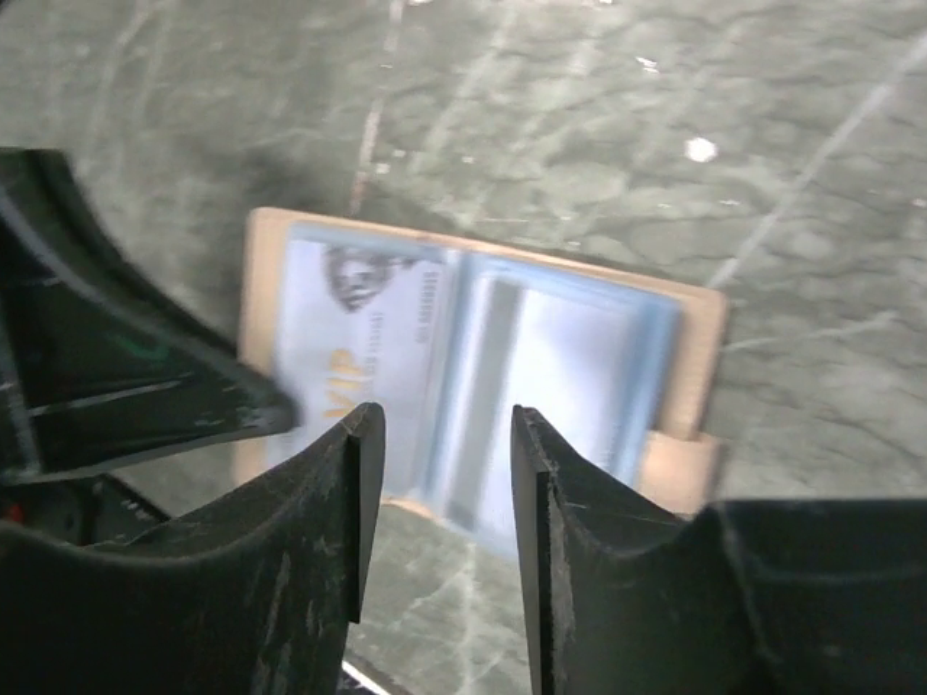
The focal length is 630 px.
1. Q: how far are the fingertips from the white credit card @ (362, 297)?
Roughly 78 millimetres.
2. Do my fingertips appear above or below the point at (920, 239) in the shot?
Below.
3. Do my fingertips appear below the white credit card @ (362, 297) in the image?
Yes.
